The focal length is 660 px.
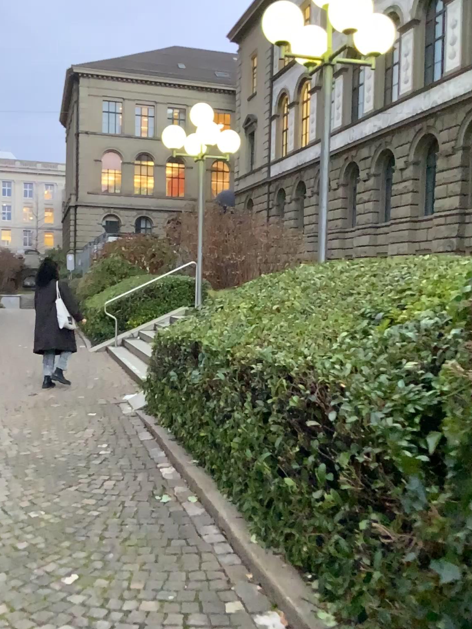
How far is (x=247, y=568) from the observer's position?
10.8 ft

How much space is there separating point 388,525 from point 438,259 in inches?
84.7

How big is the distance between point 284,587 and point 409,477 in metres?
0.96

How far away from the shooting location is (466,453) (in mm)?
2202

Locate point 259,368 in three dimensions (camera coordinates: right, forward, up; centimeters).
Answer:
(14, 390, -32)

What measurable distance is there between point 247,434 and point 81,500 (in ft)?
4.29

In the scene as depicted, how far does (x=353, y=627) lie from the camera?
2.53 meters

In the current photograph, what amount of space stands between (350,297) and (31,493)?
2470 millimetres

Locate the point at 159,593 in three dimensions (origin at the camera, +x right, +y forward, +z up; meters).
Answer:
(-0.35, 3.05, -1.28)

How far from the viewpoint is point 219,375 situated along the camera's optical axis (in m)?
4.46

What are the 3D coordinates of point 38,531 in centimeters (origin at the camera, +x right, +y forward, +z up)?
(-112, 379, -123)

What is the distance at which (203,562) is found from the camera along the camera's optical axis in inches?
133

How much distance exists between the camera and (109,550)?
354 cm

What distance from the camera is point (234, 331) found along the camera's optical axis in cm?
485

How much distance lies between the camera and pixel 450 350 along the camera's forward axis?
2959mm

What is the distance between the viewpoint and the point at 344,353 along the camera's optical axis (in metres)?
3.33
